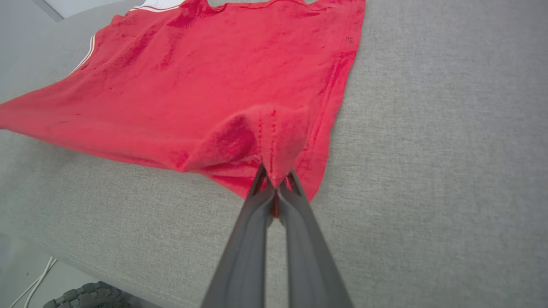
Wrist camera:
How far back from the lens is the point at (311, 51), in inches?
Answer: About 9.2 in
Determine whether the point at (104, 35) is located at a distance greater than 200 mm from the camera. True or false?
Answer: True
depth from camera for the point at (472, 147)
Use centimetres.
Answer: About 16.3 cm
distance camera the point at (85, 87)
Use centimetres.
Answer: About 27.7 cm
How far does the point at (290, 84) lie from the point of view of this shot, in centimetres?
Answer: About 21.8 cm
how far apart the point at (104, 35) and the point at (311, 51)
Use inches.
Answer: About 13.9 in
